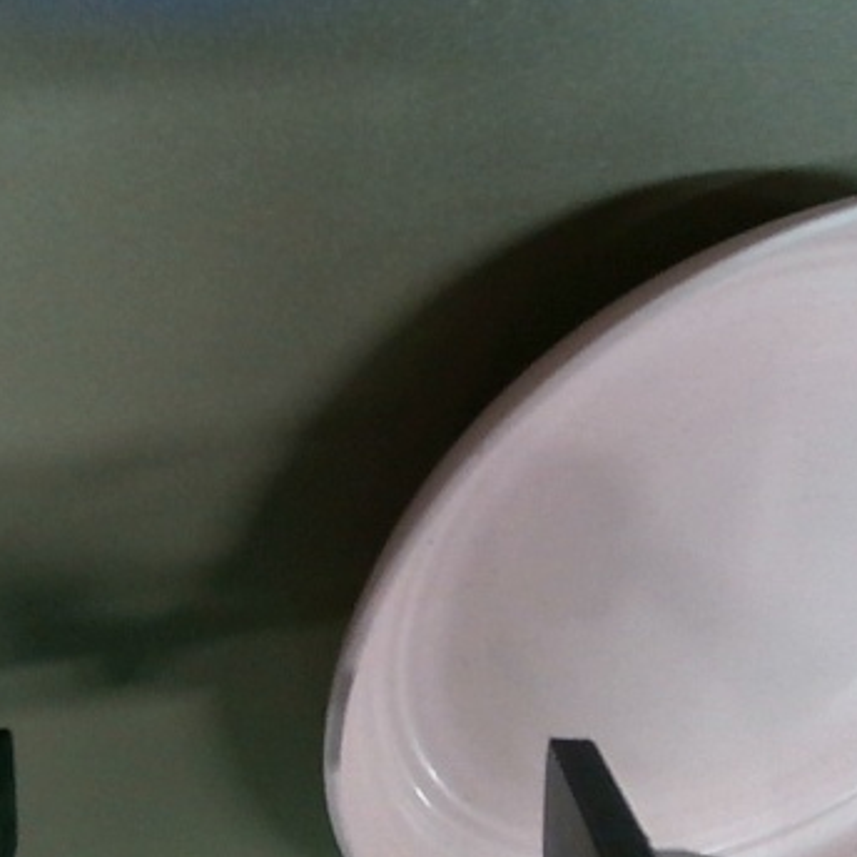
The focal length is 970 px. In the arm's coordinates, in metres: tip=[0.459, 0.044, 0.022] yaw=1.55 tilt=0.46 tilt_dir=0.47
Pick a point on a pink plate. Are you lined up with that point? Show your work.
Pink plate: at (785, 541)
Going straight down, the gripper lands at: (251, 666)
Offset right in the picture ≈ 0.115 m
Offset up in the picture ≈ 0.013 m
Picture right, in the arm's axes = (cos(yaw), sin(yaw)) = (cos(1.55), sin(1.55)) = (0.021, 1.000)
Picture up, in the arm's axes = (-sin(yaw), cos(yaw)) = (-1.000, 0.021)
Move = offset right * picture right + offset up * picture up = 0.115 * (0.021, 1.000) + 0.013 * (-1.000, 0.021) = (-0.011, 0.115) m
Target = tip + move = (0.459, 0.044) + (-0.011, 0.115) = (0.448, 0.159) m
Distance to move = sqrt((-0.011)^2 + 0.115^2) = 0.116 m
Lined up (within 0.02 m)? 0.116 >= 0.02, so no
